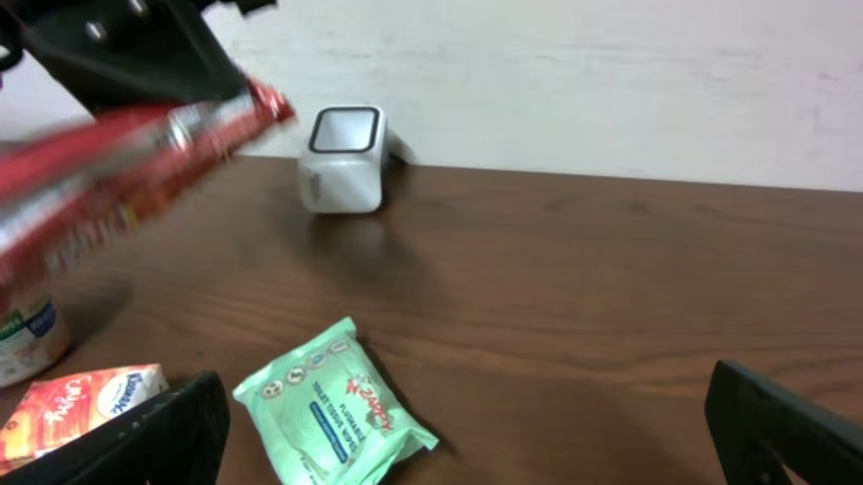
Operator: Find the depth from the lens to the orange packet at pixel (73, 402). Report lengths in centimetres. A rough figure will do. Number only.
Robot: 27
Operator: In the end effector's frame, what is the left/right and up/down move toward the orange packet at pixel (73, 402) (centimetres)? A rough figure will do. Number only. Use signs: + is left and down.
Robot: (23, 13)
